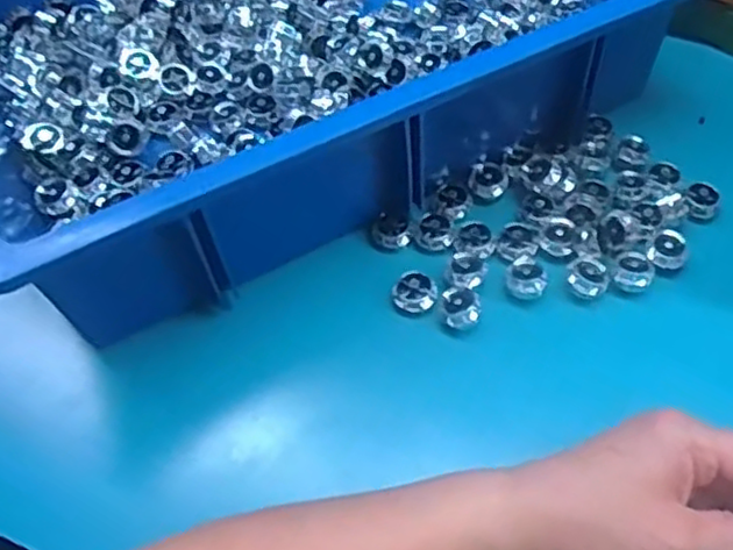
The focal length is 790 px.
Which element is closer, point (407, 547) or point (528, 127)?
point (407, 547)

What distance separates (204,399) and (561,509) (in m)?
0.261

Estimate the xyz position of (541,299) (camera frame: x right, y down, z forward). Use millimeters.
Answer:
(101, 13, 451)

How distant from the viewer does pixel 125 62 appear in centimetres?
54.2

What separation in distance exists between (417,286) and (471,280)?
32 mm

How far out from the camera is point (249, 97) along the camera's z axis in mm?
530

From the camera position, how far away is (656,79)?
54.1 cm

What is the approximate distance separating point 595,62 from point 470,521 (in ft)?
0.904

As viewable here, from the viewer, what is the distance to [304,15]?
561 mm

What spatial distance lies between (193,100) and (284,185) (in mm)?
164

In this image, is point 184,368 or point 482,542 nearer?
point 482,542

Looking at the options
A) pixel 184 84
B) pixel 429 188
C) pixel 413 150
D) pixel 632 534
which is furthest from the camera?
pixel 184 84

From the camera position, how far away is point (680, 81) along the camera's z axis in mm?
540

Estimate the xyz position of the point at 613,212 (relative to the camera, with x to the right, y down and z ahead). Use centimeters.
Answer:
(15.1, -3.9, 46.8)

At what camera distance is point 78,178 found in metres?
0.505

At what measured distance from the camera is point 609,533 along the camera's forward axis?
33.1 centimetres

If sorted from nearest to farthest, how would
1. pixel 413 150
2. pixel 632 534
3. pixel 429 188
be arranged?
pixel 632 534
pixel 413 150
pixel 429 188

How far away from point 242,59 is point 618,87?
0.878 feet

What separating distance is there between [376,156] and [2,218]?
0.759 ft

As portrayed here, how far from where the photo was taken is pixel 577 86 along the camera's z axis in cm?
47.3

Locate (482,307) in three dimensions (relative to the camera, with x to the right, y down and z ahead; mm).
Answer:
(67, 18, 450)

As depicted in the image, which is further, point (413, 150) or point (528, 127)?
point (528, 127)

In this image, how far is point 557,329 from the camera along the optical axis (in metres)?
0.451
